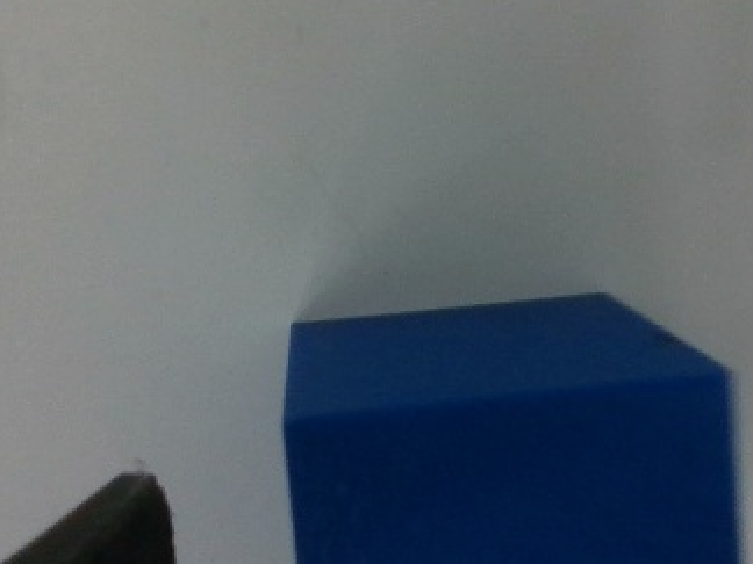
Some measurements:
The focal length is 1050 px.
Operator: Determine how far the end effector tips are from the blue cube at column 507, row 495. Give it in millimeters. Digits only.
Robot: 9
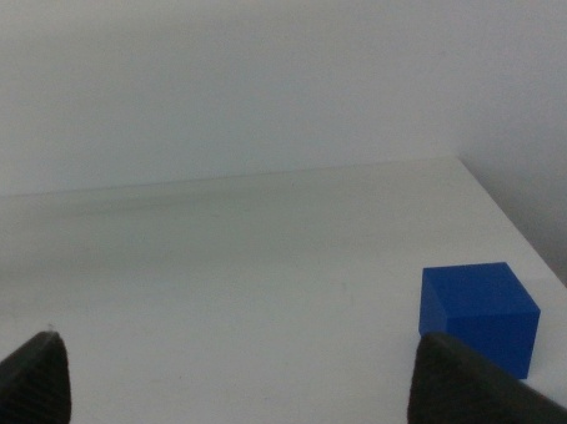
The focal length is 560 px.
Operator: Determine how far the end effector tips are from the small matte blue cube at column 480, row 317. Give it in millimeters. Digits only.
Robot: 233
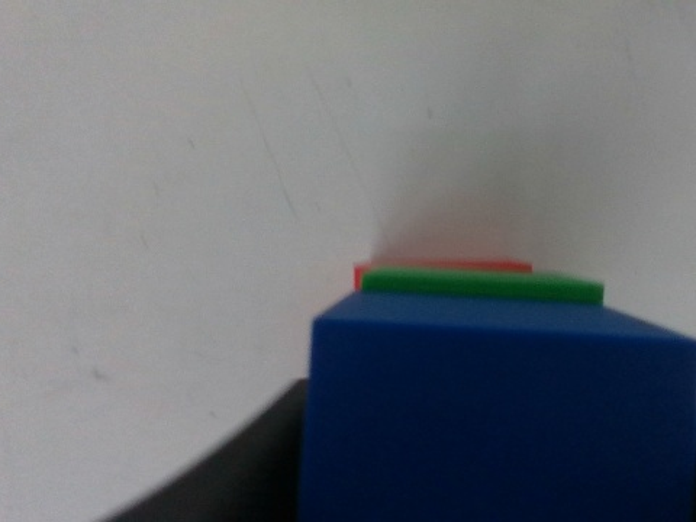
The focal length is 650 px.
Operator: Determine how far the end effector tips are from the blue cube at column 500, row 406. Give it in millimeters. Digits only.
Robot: 22
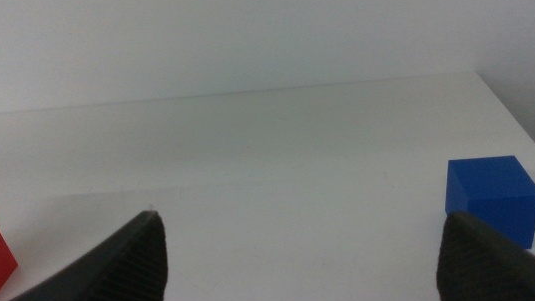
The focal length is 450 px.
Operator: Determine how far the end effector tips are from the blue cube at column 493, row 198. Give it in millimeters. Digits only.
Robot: 234
